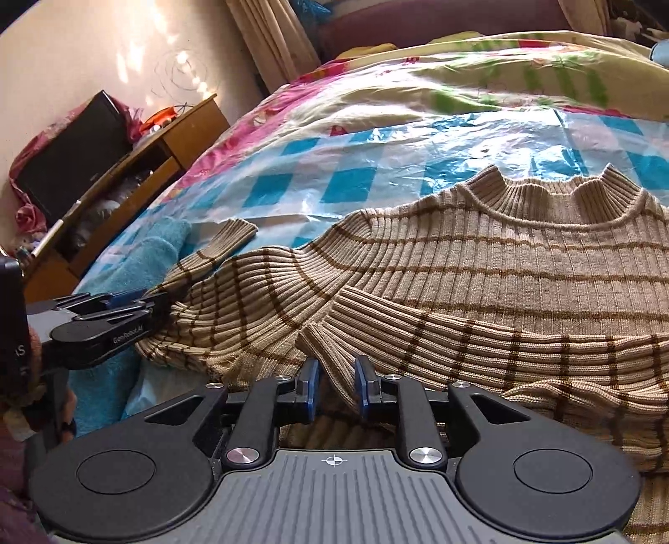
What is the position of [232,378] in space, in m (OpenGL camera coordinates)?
(-0.068, -0.058, -0.188)

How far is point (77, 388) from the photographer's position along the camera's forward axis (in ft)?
0.676

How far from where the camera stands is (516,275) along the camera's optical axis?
16.4cm

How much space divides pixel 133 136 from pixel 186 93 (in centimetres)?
58.3

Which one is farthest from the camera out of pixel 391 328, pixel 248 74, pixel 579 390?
pixel 248 74

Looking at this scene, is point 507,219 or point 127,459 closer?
point 127,459

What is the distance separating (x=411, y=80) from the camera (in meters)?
0.459

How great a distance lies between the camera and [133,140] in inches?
45.10

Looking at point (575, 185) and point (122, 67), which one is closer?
point (575, 185)

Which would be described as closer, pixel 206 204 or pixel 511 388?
pixel 511 388

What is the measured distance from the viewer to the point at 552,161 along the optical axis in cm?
21.3

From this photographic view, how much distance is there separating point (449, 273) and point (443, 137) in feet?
0.697

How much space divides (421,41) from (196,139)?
1.384 m

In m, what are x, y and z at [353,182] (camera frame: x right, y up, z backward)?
(0.018, 0.115, -0.320)

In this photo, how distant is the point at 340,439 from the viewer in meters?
0.153

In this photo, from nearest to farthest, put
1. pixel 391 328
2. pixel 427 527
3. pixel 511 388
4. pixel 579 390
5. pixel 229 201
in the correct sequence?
pixel 427 527 → pixel 579 390 → pixel 511 388 → pixel 391 328 → pixel 229 201

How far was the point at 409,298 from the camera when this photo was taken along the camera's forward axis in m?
0.189

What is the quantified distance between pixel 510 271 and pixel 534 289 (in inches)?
0.79

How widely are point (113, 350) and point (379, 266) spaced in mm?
190

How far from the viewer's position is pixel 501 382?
0.418 feet

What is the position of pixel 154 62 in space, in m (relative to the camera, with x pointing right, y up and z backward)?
(-1.092, 1.357, -1.250)

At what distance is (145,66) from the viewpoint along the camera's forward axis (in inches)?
47.66

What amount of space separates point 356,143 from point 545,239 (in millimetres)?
278
